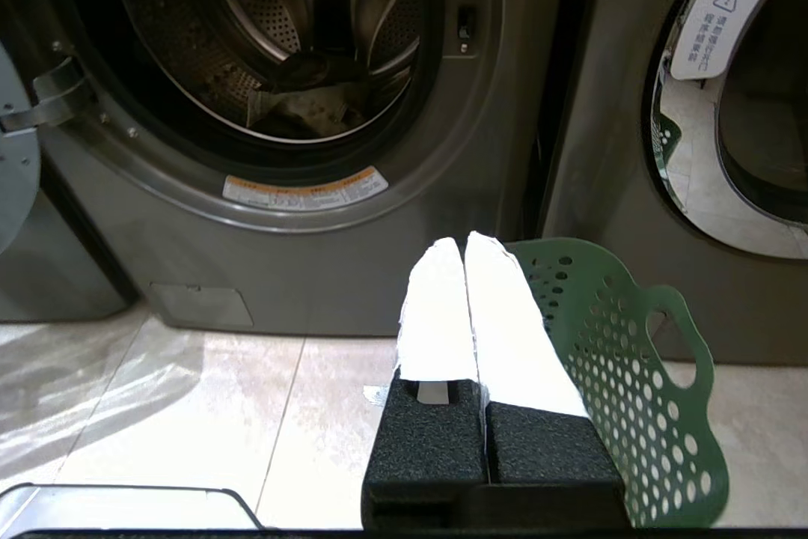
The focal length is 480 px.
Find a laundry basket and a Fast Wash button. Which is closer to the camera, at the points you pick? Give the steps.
Laundry basket: at (648, 412), depth ≈ 60.3 cm
Fast Wash button: at (332, 195), depth ≈ 71.7 cm
Comparison: 60.3 < 71.7
Answer: laundry basket
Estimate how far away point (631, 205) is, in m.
0.65
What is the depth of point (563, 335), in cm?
80.4
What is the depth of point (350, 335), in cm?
93.1
